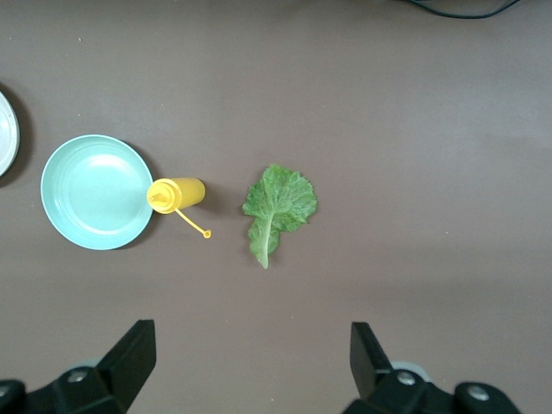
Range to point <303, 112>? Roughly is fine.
57 centimetres from the camera.

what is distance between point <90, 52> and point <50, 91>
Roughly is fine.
Straight line: 10 centimetres.

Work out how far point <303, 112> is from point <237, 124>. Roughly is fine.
Around 11 centimetres, point to point.

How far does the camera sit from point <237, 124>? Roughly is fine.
Depth: 58 centimetres.

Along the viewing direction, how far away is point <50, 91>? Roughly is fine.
I'd say 58 centimetres.

